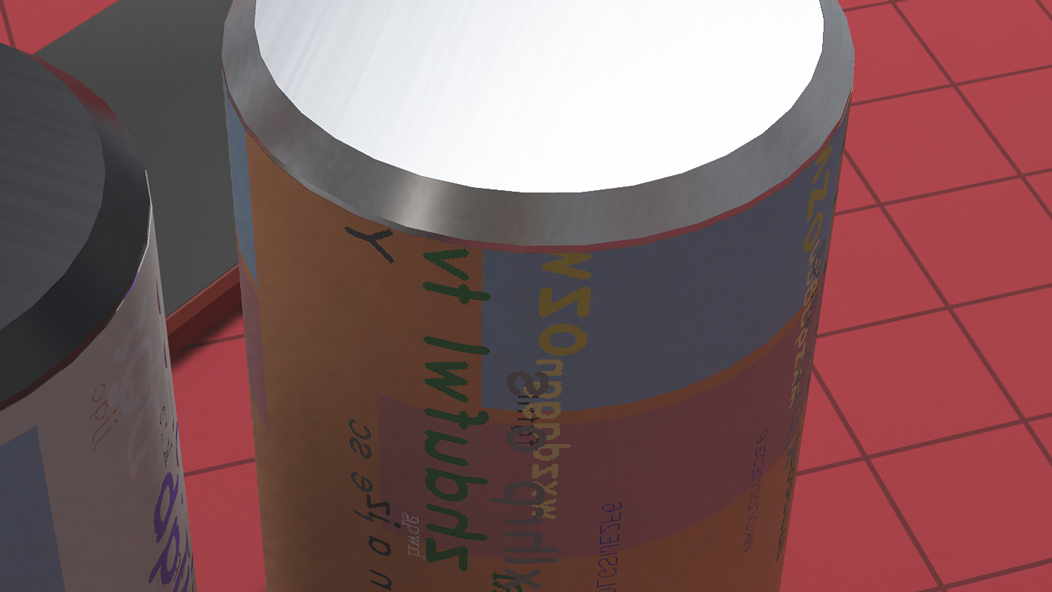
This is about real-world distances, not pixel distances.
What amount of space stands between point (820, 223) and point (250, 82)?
6.8cm

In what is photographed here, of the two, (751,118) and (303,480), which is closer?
(751,118)

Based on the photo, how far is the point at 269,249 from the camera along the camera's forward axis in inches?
10.59

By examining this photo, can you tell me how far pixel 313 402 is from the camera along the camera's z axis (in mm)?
278

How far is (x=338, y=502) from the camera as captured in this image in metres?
0.29

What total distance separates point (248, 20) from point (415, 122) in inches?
1.09

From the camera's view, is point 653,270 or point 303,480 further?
point 303,480

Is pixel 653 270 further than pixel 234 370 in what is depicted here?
No

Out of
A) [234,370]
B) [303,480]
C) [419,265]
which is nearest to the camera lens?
[419,265]

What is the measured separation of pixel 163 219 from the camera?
0.40 metres

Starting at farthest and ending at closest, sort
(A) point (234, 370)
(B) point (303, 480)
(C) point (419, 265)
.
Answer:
(A) point (234, 370), (B) point (303, 480), (C) point (419, 265)

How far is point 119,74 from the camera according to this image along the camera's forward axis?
42.6 cm

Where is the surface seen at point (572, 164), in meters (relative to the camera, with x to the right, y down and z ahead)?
(0.005, -0.014, 0.250)

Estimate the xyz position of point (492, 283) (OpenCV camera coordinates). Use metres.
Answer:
(-0.004, -0.001, 0.251)

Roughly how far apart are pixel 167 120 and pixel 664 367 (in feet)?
0.58

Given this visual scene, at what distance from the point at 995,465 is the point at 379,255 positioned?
0.15 m

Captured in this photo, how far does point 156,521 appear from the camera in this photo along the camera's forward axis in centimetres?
24.6

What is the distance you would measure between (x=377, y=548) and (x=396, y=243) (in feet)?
0.17

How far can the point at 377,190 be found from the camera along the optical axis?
0.25m

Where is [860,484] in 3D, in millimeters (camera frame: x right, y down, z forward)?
(53, 30, 367)

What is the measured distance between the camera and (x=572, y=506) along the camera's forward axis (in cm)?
27.5

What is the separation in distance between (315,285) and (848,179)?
17.9cm

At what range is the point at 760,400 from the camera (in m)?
0.28
